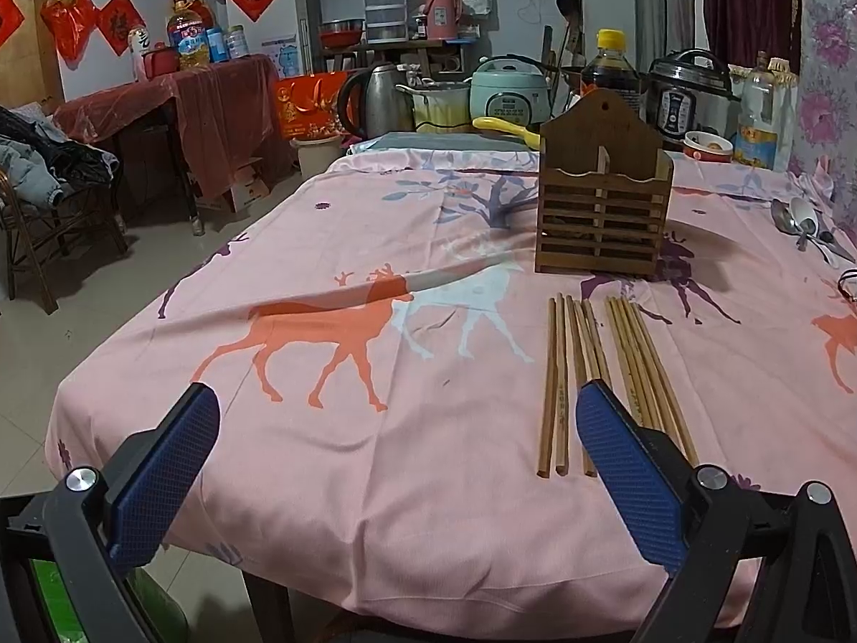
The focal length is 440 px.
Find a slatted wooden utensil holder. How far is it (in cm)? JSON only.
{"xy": [607, 173], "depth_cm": 40.7}
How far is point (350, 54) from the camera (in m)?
2.246
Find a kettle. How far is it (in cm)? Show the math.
Pixel: (384, 108)
Edges: (337, 107), (407, 96)
Size in pixels = √((407 − 337)² + (107 − 96)²) = 71 px
True size ≈ 19.7 cm
Distance from the camera = focal length × true size ÷ size in pixels = 440 × 19.7 ÷ 71 = 122.1 cm
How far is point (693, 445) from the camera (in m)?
0.246
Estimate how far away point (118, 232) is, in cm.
188.1
